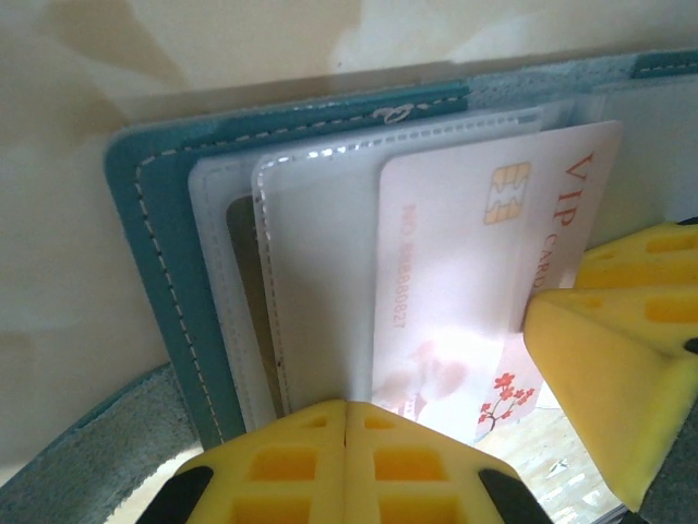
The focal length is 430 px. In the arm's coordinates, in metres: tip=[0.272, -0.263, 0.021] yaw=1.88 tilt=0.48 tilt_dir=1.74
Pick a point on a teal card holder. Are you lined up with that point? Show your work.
Teal card holder: pixel (154, 274)
Where the gripper would land: (328, 396)
Offset right in the picture ~ -0.030 m
Offset up in the picture ~ 0.043 m
Picture right, in the arm's axes = (cos(yaw), sin(yaw)) = (cos(1.88), sin(1.88)) = (-0.304, 0.953)
Picture up, in the arm's axes = (-sin(yaw), cos(yaw)) = (-0.953, -0.304)
Move = offset right * picture right + offset up * picture up = -0.030 * (-0.304, 0.953) + 0.043 * (-0.953, -0.304) = (-0.032, -0.042) m
Target = tip + move = (0.272, -0.263) + (-0.032, -0.042) = (0.240, -0.305) m
Distance to move = sqrt((-0.032)**2 + (-0.042)**2) = 0.053 m
Lined up (within 0.02 m)? 0.053 >= 0.02, so no
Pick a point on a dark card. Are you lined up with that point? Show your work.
Dark card: pixel (245, 284)
Where the gripper would land: (328, 396)
Offset right in the picture ~ -0.018 m
Offset up in the picture ~ 0.040 m
Picture right, in the arm's axes = (cos(yaw), sin(yaw)) = (cos(1.88), sin(1.88)) = (-0.304, 0.953)
Picture up, in the arm's axes = (-sin(yaw), cos(yaw)) = (-0.953, -0.304)
Move = offset right * picture right + offset up * picture up = -0.018 * (-0.304, 0.953) + 0.040 * (-0.953, -0.304) = (-0.033, -0.029) m
Target = tip + move = (0.272, -0.263) + (-0.033, -0.029) = (0.239, -0.292) m
Distance to move = sqrt((-0.033)**2 + (-0.029)**2) = 0.044 m
Lined up (within 0.02 m)? 0.044 >= 0.02, so no
